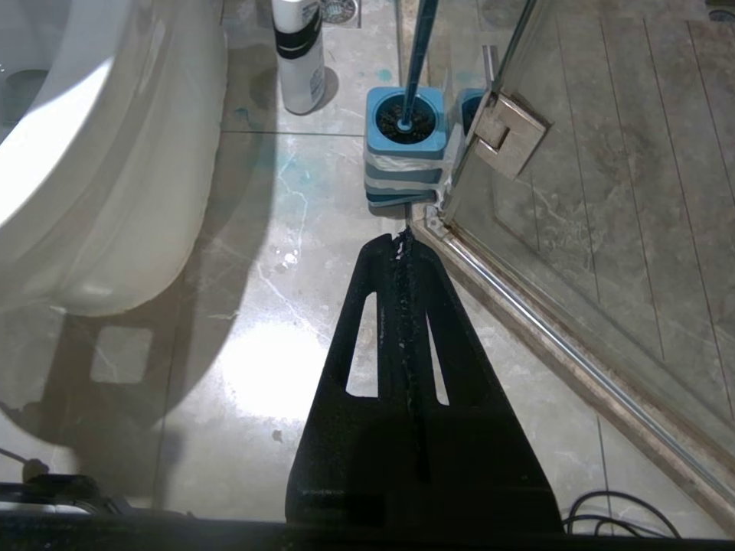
### Let me know whether the spot at (82, 470) is farther from the camera than 78cm.
No.

### Does the spot at (578, 343) lie beyond 40cm of the camera?
Yes.

### Let me know the depth of the spot at (236, 456). Give it in centimetres.
63.3cm.

